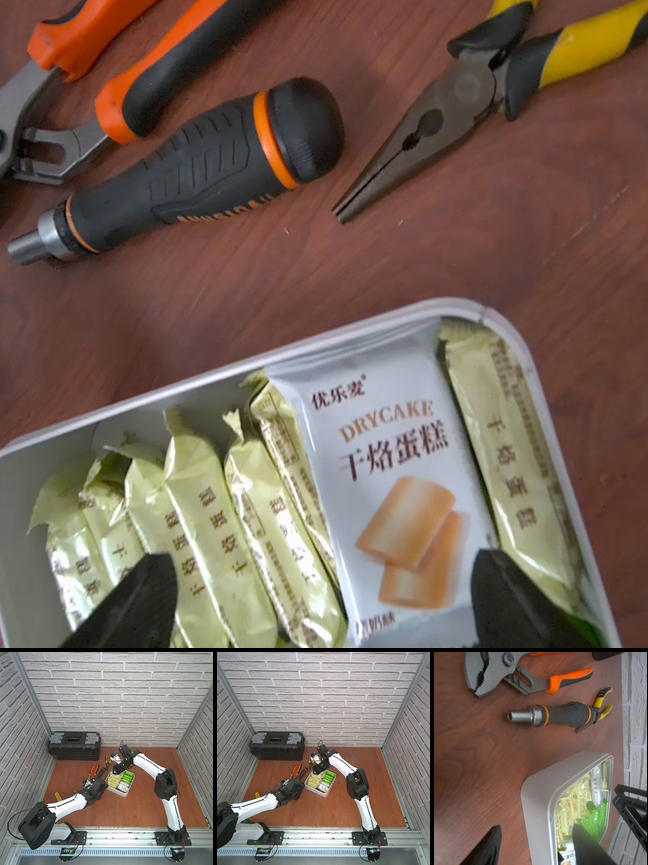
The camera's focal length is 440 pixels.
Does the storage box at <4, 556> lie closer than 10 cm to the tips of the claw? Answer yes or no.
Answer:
no
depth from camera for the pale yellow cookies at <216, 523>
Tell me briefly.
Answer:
14.5 cm or so.
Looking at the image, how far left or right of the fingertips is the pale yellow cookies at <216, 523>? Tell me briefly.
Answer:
Something like 3.9 cm to the left.
